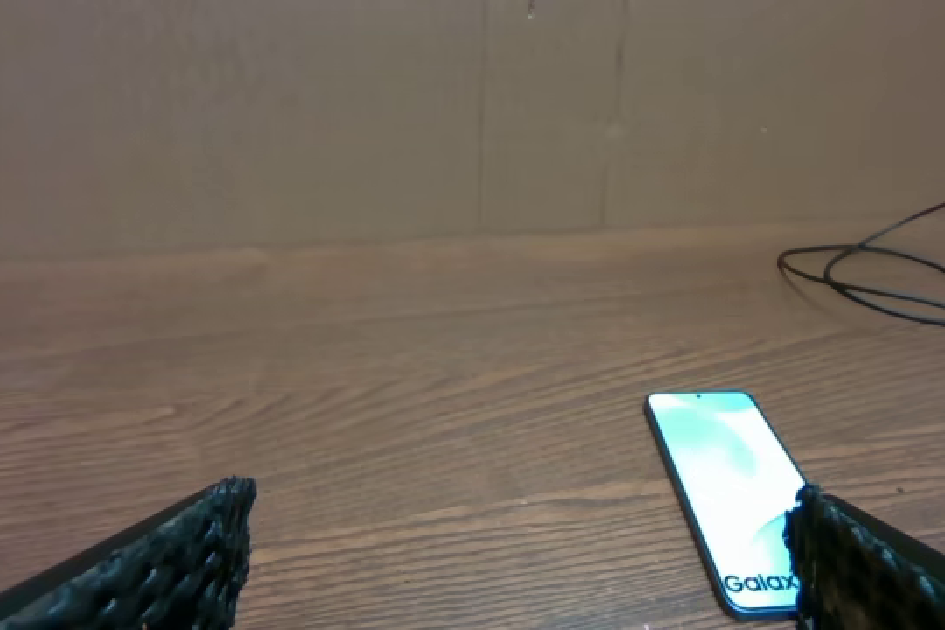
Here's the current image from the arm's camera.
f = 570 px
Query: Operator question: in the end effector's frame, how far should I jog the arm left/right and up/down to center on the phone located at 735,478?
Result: Right by 11.8cm; down by 15.3cm.
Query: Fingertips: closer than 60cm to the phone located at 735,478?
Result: Yes.
